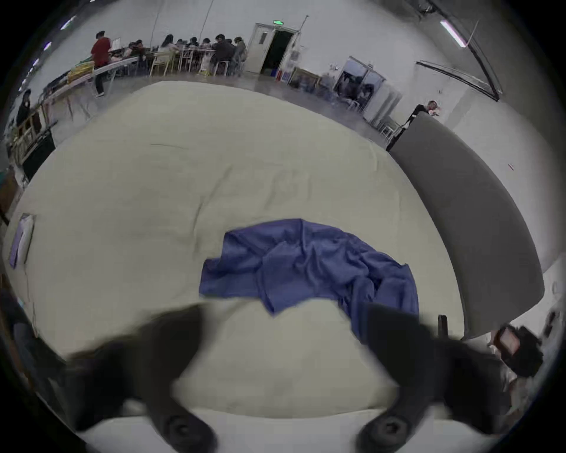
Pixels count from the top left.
depth to the surface at (x=220, y=117): 51.9 centimetres
depth to the surface at (x=358, y=168): 64.9 centimetres
depth to the surface at (x=242, y=291): 24.1 centimetres
